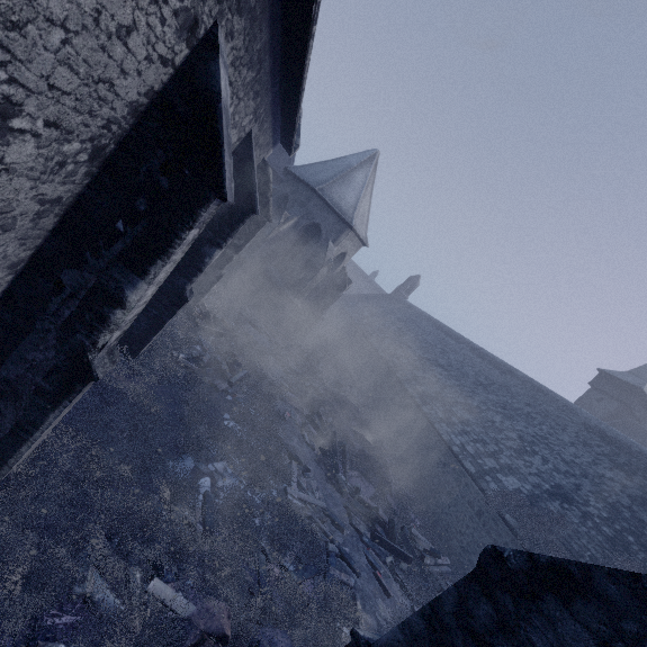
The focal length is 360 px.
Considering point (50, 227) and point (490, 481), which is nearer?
point (50, 227)

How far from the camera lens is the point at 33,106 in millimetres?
2332

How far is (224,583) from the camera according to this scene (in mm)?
5564

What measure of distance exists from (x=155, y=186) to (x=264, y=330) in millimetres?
16173

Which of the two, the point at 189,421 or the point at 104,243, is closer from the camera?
the point at 104,243

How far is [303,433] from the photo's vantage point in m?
12.8

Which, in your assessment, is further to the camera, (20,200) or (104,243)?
(104,243)

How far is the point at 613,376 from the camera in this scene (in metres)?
31.3

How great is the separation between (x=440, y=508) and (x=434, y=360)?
45.9 ft

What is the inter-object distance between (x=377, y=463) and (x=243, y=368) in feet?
21.7

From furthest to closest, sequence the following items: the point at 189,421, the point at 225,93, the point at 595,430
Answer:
the point at 595,430 > the point at 189,421 > the point at 225,93

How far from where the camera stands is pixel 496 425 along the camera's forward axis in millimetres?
18629

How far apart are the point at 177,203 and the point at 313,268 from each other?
16.9 m

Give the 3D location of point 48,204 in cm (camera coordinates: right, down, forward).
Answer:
(-245, -106, 328)

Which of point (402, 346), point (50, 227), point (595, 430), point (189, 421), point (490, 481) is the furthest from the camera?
point (402, 346)

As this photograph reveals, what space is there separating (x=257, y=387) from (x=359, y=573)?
6345 millimetres

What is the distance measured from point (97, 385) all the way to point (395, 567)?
9.02 m

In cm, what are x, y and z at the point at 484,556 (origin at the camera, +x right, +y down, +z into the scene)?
(165, 239, 359)

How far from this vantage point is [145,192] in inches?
146

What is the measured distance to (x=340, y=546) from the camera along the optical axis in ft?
28.8

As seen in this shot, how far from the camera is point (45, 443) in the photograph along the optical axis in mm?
5181

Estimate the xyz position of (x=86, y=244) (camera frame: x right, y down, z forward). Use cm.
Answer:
(-244, -80, 376)

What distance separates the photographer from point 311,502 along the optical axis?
9399mm
